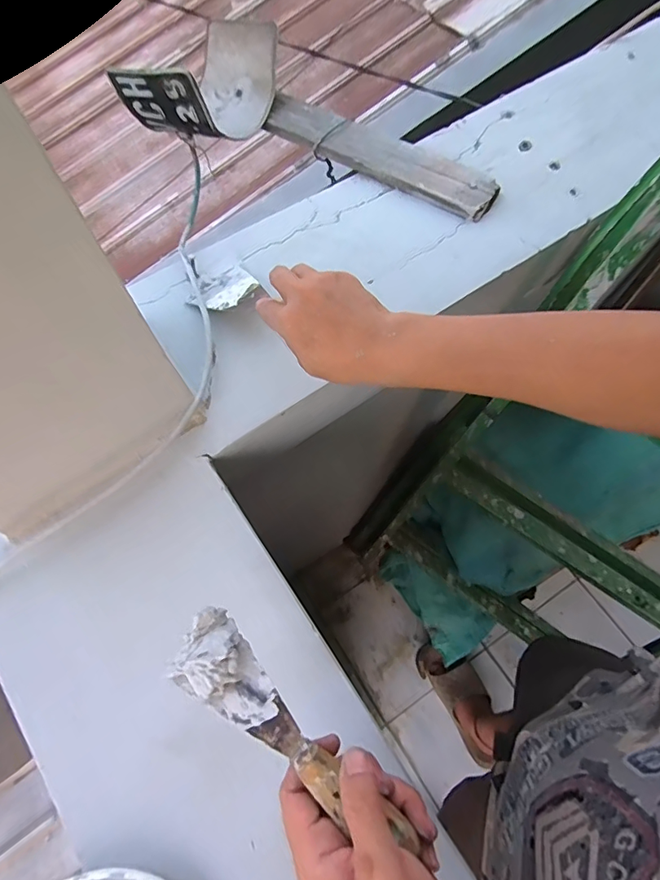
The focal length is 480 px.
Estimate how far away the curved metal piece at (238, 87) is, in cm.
61.5
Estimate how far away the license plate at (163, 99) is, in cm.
52.7
